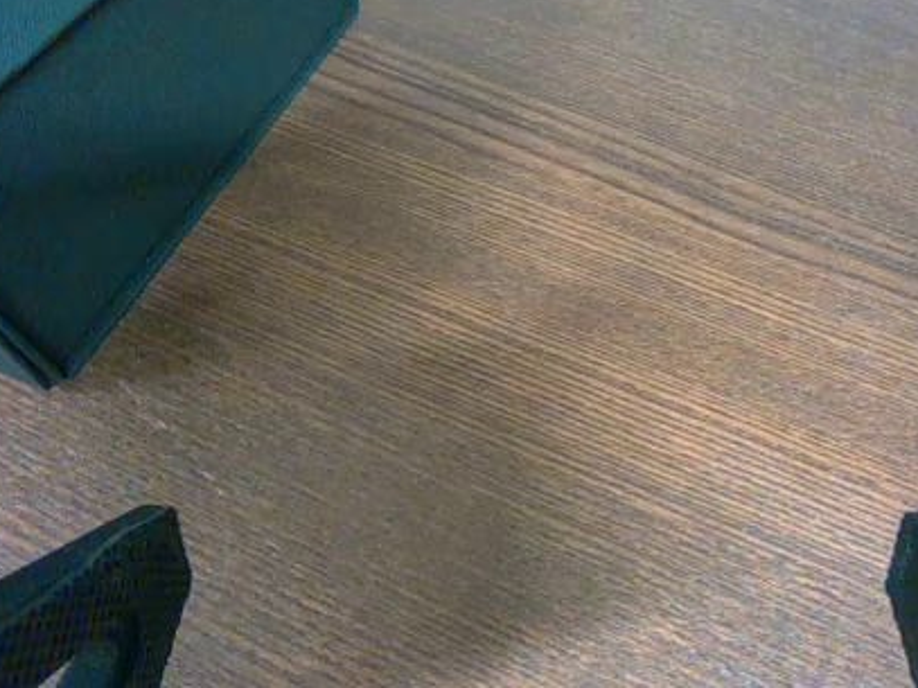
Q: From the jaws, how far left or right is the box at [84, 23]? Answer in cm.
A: Left: 10.6 centimeters
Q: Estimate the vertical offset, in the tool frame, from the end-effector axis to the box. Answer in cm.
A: Up: 5.5 centimeters
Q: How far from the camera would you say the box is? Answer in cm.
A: Around 17.0 centimeters
